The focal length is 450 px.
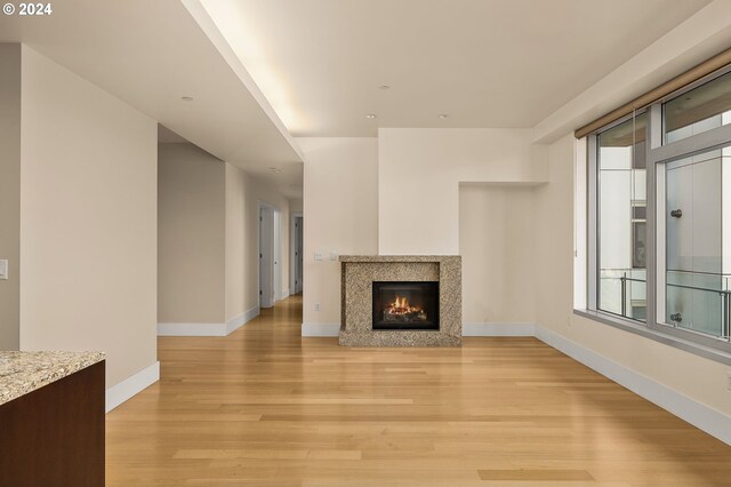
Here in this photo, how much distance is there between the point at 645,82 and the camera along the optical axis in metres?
3.58

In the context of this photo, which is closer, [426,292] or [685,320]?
[685,320]

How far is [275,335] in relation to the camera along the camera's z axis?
6.32 m

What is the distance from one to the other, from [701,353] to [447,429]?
5.94 ft

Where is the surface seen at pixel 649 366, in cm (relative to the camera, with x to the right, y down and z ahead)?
(230, 100, 369)

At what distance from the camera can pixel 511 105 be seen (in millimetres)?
4883

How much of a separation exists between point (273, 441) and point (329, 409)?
0.64 meters

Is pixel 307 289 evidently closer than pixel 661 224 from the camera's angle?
No

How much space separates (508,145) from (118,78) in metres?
4.51

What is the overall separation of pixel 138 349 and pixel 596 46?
4.42 metres

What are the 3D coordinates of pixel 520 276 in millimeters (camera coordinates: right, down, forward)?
(2143, 451, 6297)

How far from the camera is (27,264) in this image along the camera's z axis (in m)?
2.64

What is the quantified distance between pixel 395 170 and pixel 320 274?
1757 mm

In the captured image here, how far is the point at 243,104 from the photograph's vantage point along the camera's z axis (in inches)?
147

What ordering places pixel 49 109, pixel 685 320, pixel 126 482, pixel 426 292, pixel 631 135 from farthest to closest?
pixel 426 292, pixel 631 135, pixel 685 320, pixel 49 109, pixel 126 482

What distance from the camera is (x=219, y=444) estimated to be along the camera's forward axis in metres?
2.82

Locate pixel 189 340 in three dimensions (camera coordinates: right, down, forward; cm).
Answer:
(-235, 128, 604)

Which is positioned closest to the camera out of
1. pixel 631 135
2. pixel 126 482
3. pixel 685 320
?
pixel 126 482

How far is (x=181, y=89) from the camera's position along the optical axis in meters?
3.33

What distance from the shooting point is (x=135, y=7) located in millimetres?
2193

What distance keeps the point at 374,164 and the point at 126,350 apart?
3.87 meters

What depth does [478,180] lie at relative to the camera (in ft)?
19.4

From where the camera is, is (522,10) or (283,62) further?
(283,62)
